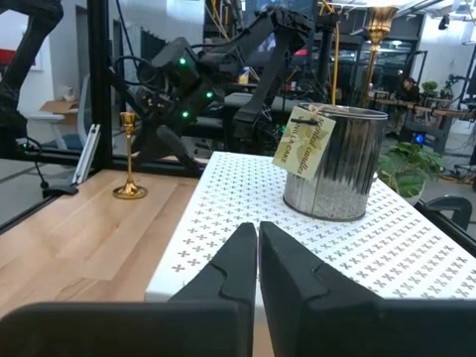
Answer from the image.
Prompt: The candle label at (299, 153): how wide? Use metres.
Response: Roughly 0.035 m.

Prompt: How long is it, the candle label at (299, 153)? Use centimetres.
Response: Roughly 5.0 cm at its longest.

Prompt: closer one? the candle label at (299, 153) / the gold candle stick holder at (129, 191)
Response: The candle label, it seems.

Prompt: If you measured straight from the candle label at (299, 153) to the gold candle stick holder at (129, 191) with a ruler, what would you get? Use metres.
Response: roughly 0.467 m

